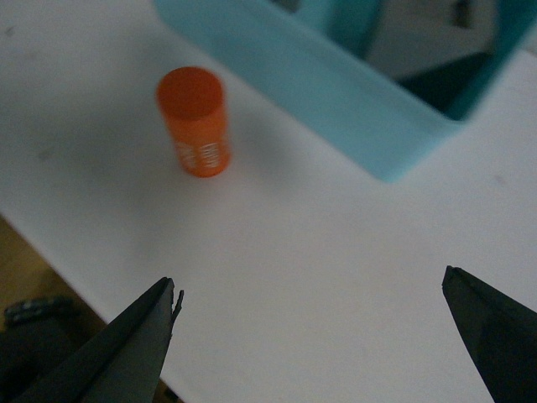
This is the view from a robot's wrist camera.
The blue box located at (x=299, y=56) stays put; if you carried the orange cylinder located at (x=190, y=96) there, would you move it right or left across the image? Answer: right
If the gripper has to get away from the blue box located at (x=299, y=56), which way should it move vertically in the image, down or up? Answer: down
